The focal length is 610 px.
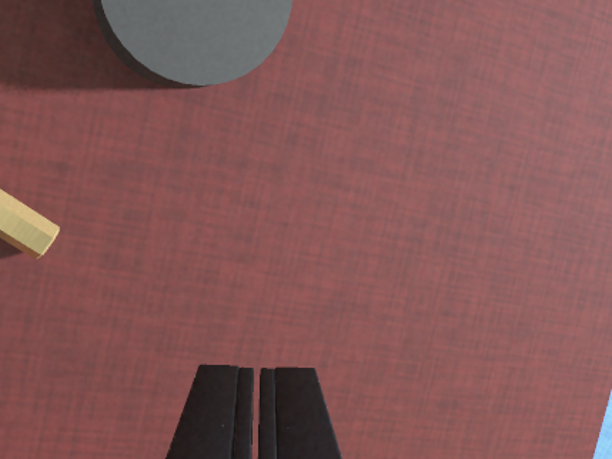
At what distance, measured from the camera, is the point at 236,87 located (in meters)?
0.151

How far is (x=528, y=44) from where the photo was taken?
0.183 meters

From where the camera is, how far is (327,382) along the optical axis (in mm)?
176

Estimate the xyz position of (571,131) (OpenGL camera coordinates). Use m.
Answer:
(0.081, 0.030, -0.195)

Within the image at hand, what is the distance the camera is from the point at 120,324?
0.150m

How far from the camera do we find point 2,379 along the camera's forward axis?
0.463ft

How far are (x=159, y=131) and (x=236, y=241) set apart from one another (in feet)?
0.114

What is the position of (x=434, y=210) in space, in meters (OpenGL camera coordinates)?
(0.037, 0.006, -0.180)

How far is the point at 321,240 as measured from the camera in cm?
16.8

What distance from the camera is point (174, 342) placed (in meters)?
0.156

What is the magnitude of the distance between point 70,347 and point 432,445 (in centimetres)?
11.4

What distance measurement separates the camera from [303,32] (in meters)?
0.156

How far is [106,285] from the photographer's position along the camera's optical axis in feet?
0.482

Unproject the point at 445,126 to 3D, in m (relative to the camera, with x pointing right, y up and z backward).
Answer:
(0.040, 0.030, -0.177)
